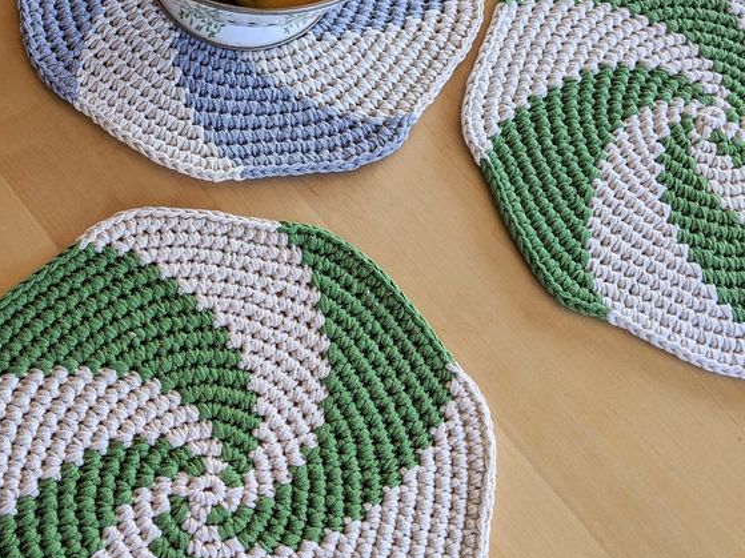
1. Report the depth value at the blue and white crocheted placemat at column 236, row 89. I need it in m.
1.26 m
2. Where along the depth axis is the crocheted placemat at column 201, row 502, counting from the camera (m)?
1.15 m
